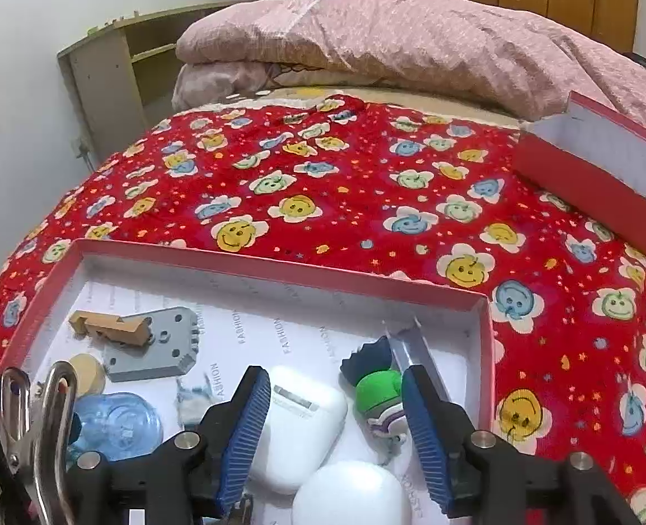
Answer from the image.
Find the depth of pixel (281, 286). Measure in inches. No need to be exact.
Around 7 inches.

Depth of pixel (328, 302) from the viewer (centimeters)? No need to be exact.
The depth is 18 centimeters.

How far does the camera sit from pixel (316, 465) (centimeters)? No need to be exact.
Depth: 12 centimeters.

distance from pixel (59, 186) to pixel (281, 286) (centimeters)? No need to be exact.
My estimate is 148 centimeters.

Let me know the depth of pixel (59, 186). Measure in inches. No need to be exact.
Looks like 44 inches.

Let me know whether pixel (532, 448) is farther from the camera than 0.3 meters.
No.

